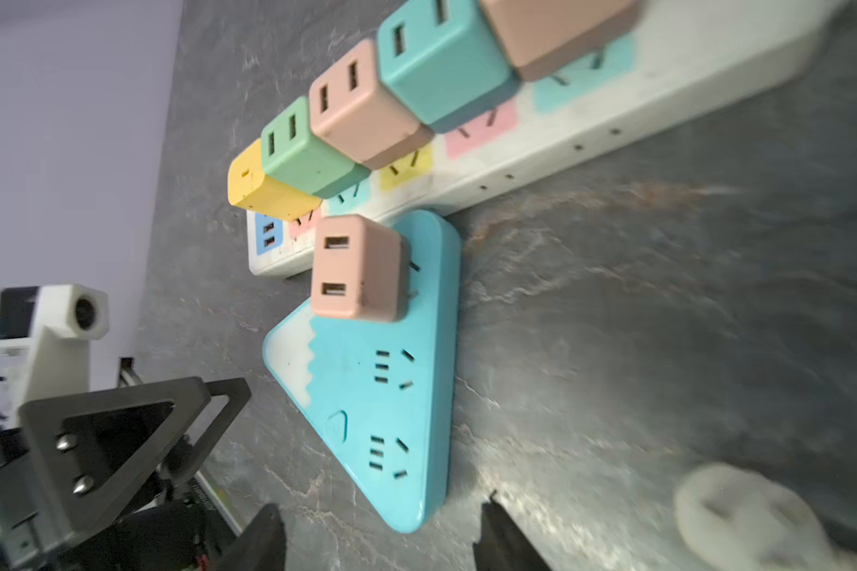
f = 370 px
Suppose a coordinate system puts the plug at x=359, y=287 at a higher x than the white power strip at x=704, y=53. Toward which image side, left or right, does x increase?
left

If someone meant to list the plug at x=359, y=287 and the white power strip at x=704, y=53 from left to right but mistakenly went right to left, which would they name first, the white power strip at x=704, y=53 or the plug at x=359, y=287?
the white power strip

